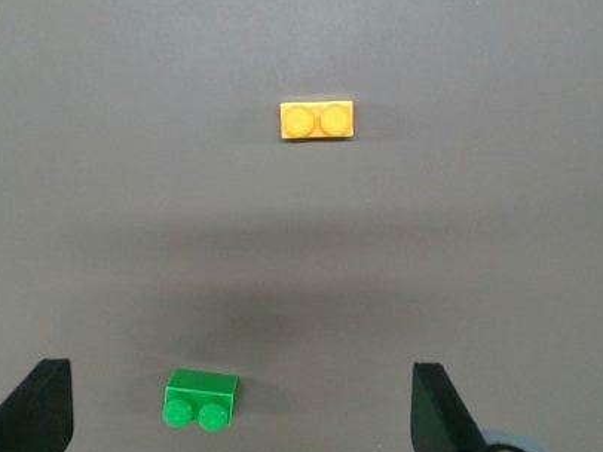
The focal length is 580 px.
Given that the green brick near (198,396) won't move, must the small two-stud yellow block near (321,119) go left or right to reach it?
left
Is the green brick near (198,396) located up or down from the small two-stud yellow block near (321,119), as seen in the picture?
down
